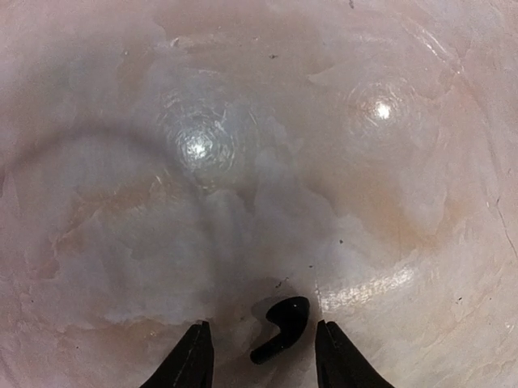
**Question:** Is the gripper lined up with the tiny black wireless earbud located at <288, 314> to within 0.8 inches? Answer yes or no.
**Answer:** yes

